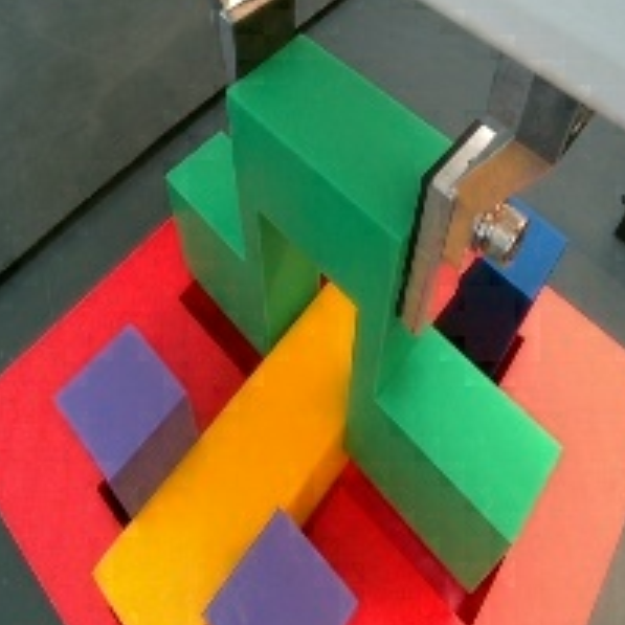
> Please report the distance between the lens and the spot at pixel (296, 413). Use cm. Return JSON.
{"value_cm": 18.2}
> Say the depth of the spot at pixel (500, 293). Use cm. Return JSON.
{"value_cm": 18.5}
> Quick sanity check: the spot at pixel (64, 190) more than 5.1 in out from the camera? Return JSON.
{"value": true}
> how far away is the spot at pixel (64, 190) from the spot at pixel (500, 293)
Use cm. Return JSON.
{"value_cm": 27.1}
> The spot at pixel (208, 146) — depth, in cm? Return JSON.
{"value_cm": 21.5}
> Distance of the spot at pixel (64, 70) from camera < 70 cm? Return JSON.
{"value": true}
